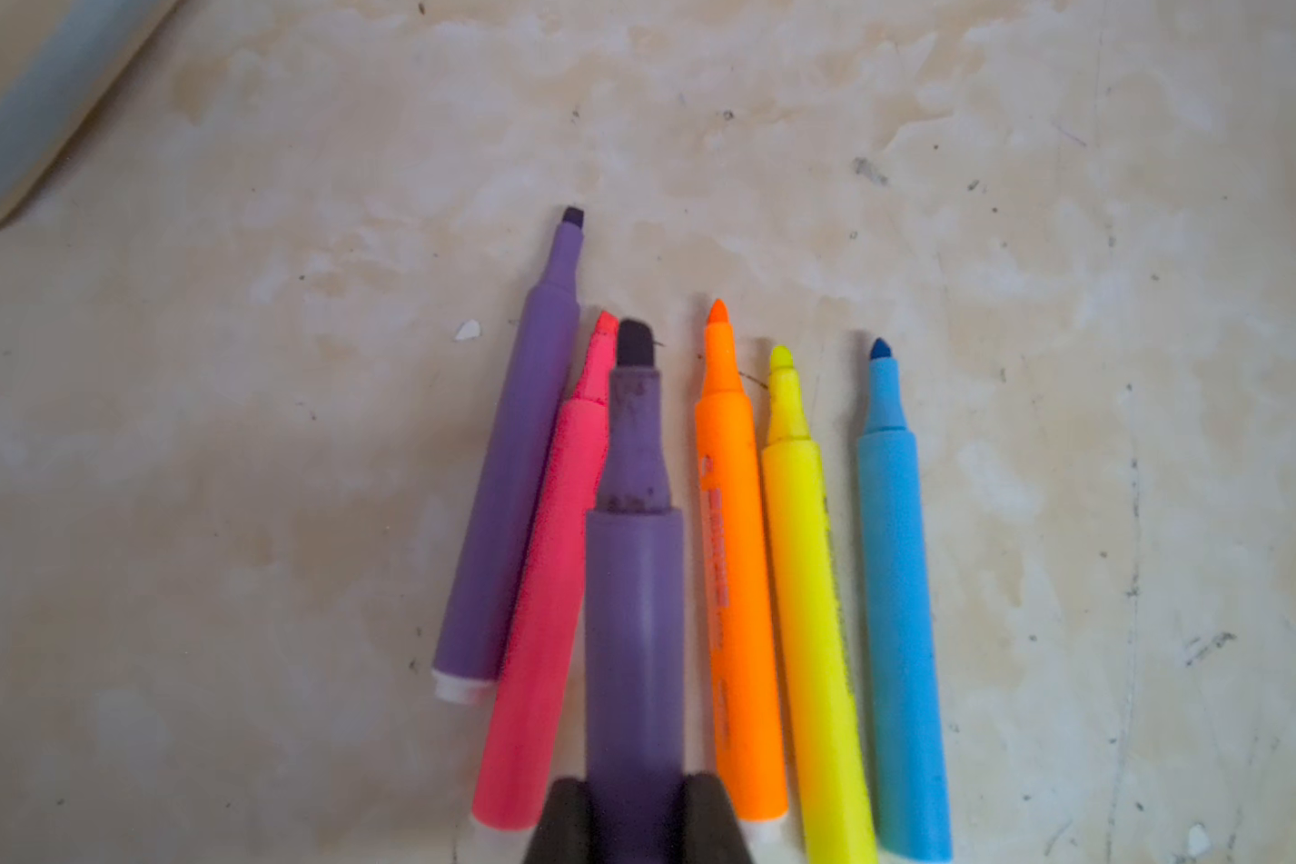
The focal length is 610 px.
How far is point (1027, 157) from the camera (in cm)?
18.6
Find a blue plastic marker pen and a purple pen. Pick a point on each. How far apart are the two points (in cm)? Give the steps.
Blue plastic marker pen: at (897, 590), depth ≈ 14.8 cm
Purple pen: at (491, 556), depth ≈ 14.4 cm
Gap across the image ≈ 9.7 cm
Depth gap = 14.8 − 14.4 = 0.4 cm
Straight-line distance = √(gap across the image² + depth gap²) = √(9.7² + 0.4²) = 9.7 cm
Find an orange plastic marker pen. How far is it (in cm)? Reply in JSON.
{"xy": [734, 541], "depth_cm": 14.8}
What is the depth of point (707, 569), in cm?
15.2
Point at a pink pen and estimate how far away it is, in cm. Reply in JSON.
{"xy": [552, 587], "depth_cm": 14.4}
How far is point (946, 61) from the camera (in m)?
0.192
